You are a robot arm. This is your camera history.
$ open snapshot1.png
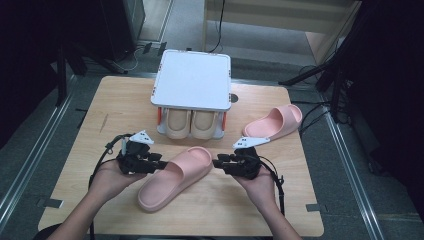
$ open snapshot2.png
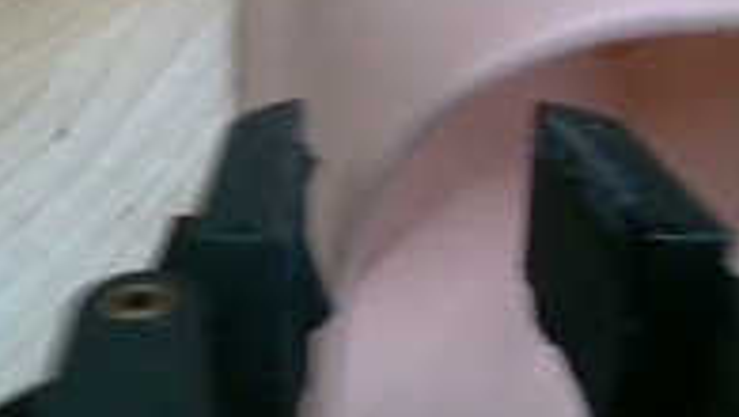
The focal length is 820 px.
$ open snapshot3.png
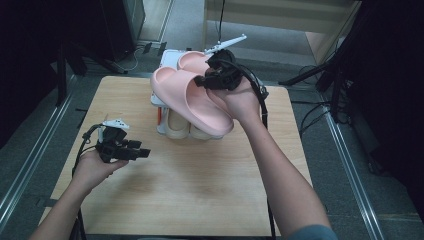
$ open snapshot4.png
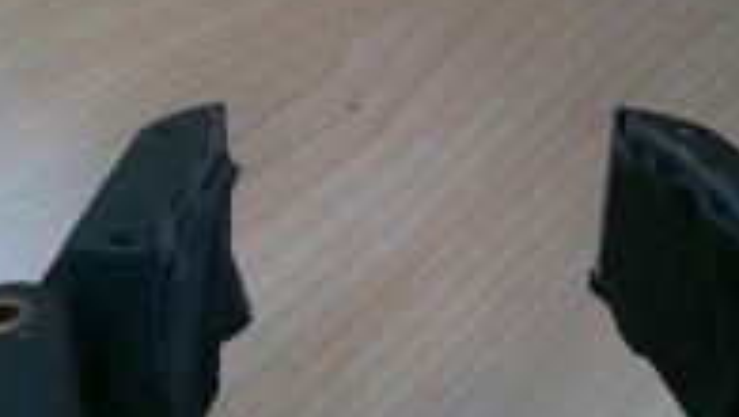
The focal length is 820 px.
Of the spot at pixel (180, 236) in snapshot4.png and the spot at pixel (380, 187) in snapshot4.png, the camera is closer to the spot at pixel (180, 236) in snapshot4.png.
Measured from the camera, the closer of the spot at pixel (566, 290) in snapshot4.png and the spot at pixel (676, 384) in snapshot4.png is the spot at pixel (676, 384) in snapshot4.png.
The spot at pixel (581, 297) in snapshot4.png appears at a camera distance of 20.3 cm.
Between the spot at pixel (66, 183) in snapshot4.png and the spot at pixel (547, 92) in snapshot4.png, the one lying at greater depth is the spot at pixel (547, 92) in snapshot4.png.
